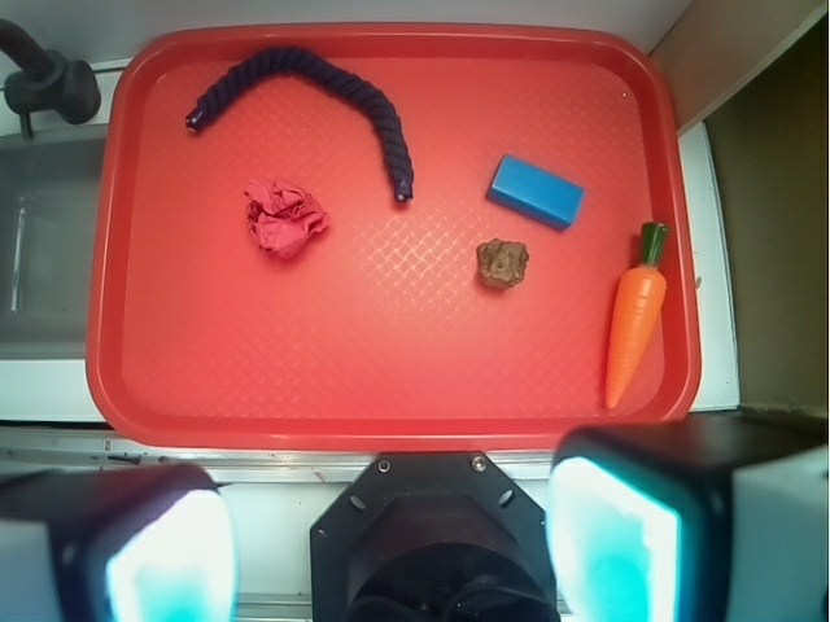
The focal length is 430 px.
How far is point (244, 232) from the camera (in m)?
0.296
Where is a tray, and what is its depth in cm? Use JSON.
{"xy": [388, 389], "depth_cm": 28.8}
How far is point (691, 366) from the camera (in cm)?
27.7
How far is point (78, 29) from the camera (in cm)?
28.1
